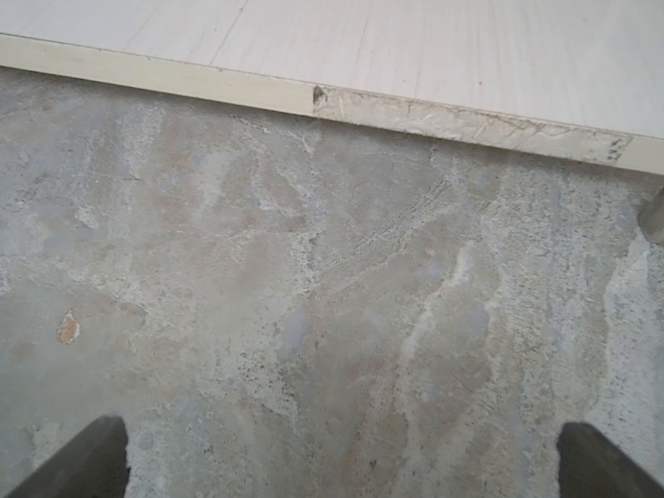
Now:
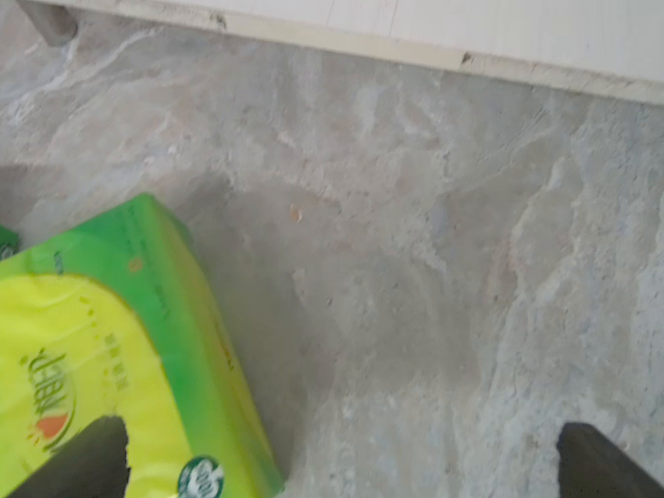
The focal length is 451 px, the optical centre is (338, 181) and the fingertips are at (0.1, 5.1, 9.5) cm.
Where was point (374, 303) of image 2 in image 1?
[167, 484]
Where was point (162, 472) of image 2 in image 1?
out of view
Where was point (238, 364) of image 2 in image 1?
out of view
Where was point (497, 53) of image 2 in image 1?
[359, 88]
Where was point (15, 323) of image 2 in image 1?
out of view
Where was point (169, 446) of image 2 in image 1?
out of view
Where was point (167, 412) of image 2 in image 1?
out of view
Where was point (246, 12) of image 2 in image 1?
[14, 33]
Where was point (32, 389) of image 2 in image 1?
out of view
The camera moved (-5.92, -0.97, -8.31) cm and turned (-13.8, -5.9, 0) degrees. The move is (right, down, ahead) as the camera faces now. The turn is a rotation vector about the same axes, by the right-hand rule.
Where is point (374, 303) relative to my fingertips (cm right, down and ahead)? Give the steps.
In image 1: (167, 484)
Lens distortion: small
Without the rotation = (167, 484) rotated by (13.8, 5.9, 0) degrees = (235, 340)
Shift in x = 235 - 374 = -139 px
Pixels from centre = 235 - 338 = -103 px
Depth = (focal length * move right - pixels from centre * move ahead) / shift = (451 * (-5.92) - (-103) * (-8.31)) / (-139) = (-2669.92 - 855.93) / (-139) = -3525.85 / (-139) = 25.4 cm
Right of the camera ≈ 2.0 cm
Down from the camera ≈ 6.4 cm
Offset = (right, down, depth) - fingertips = (2.0, 6.4, 25.4) - (0.1, 5.1, 9.5) = (1.9, 1.3, 15.9) cm
Would closing now pinch that exact spot? no
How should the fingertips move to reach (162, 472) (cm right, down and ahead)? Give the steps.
In image 1: out of view, so can't triangulate
Depth by eye ≈ 16.0 cm
Right of the camera ≈ -6.2 cm
Down from the camera ≈ 9.6 cm
Offset = (right, down, depth) - fingertips = (-6.2, 9.6, 16.0) - (0.1, 5.1, 9.5) = (-6.3, 4.5, 6.5) cm
Would closing now pinch that exact spot? no
